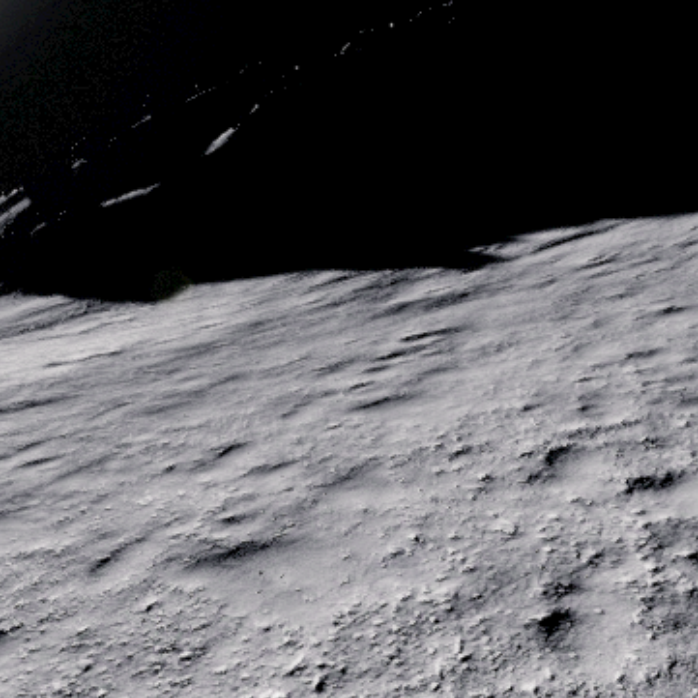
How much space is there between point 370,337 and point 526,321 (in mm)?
3133

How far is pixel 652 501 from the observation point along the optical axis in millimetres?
5683

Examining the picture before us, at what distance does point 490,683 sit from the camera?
379 cm

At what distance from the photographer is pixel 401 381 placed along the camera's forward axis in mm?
10292

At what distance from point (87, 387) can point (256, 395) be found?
508 cm

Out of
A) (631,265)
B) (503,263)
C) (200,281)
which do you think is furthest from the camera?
(200,281)

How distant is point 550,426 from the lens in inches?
300

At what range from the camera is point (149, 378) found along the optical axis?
44.1 feet

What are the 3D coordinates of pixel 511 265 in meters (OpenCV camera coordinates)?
(4.34, -2.18, 18.12)

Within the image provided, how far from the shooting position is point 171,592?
202 inches

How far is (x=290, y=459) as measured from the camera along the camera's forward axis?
7.74 meters

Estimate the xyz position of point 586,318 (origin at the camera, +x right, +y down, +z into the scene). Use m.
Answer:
(4.25, -0.48, 12.10)

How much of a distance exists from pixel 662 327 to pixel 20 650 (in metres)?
10.3

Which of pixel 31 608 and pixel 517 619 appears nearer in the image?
pixel 517 619

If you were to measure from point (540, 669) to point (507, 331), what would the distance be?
8805mm

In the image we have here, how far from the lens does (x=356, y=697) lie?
3.77 metres

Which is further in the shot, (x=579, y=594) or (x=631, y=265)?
(x=631, y=265)

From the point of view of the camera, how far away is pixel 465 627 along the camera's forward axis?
4316 mm

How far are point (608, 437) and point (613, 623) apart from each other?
3.18 metres

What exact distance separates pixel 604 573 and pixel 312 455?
3.85m

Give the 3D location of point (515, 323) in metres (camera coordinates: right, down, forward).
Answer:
(3.12, -0.41, 12.60)

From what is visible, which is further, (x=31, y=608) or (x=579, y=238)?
(x=579, y=238)

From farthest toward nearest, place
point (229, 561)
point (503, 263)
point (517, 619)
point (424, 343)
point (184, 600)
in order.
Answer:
point (503, 263) → point (424, 343) → point (229, 561) → point (184, 600) → point (517, 619)
